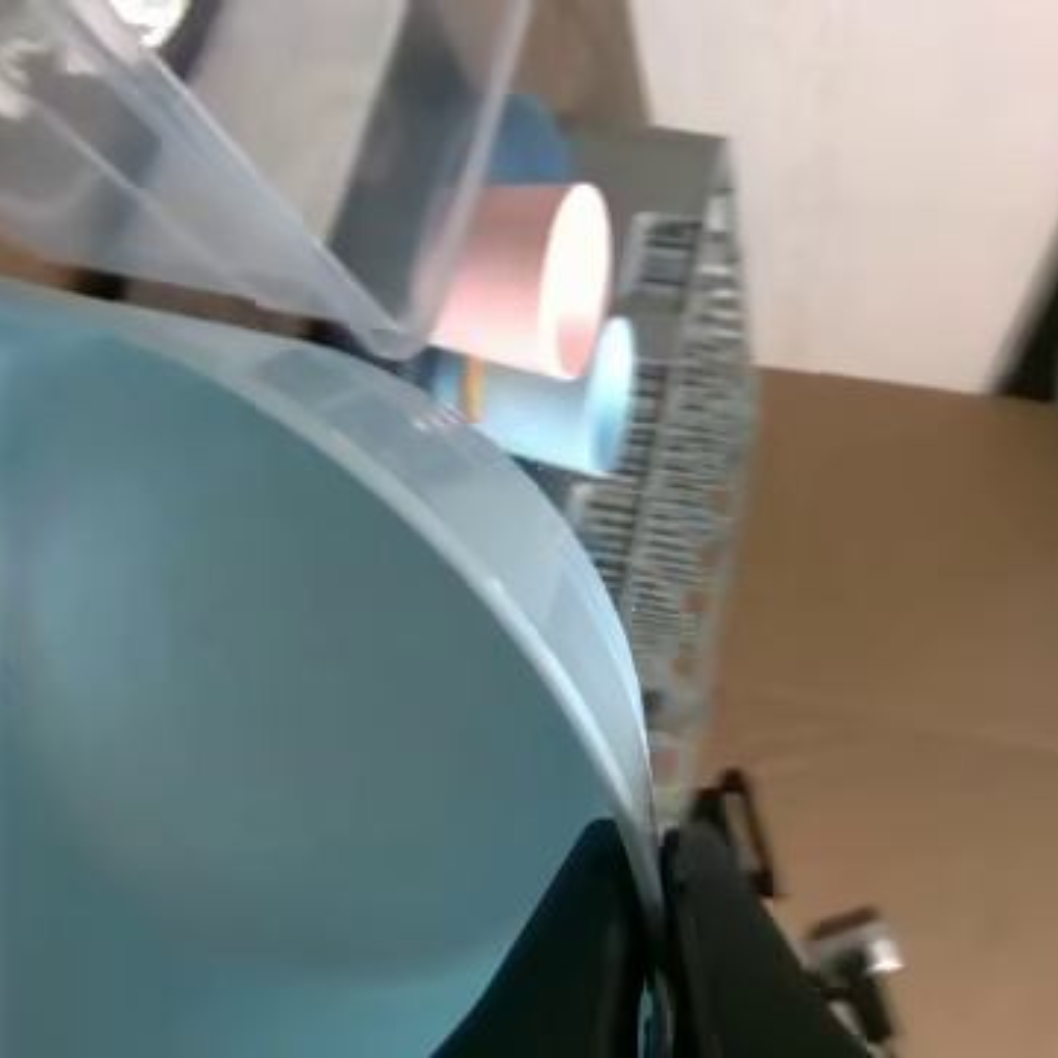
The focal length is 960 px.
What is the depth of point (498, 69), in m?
0.251
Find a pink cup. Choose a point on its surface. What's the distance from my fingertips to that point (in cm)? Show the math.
Where the fingertips would meet: at (629, 869), depth ≈ 9.5 cm
Pink cup: at (530, 289), depth ≈ 34.3 cm
Ahead = object depth - fingertip depth = 34.3 - 9.5 = 24.8 cm
Right of the fingertips ≈ -3.8 cm
Down from the fingertips ≈ -12.1 cm
Straight-line distance = sqrt(ahead^2 + right^2 + down^2) = sqrt(24.8^2 + (-3.8)^2 + (-12.1)^2) = 27.9 cm
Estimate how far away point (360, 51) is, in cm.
25.6
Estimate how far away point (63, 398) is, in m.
0.115
